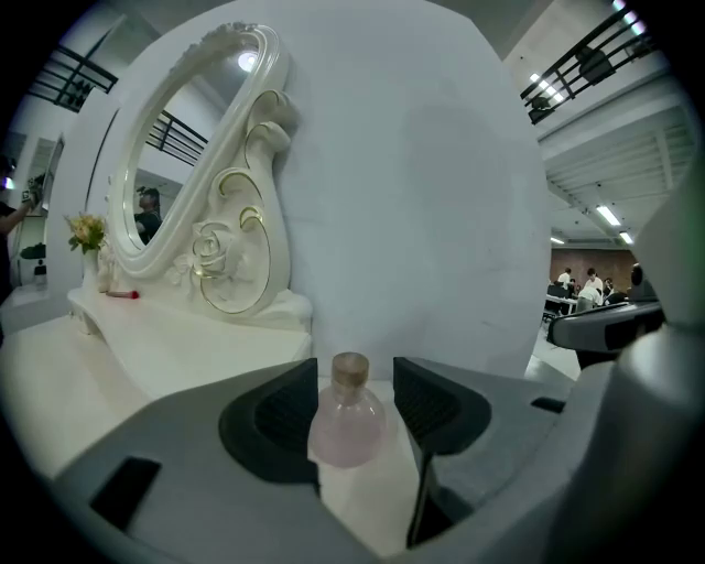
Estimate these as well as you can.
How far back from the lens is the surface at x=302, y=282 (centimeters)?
22.0
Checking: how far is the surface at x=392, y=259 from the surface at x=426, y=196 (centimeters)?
10.3
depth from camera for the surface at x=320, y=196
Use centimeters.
20.7
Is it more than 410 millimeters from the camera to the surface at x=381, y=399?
No
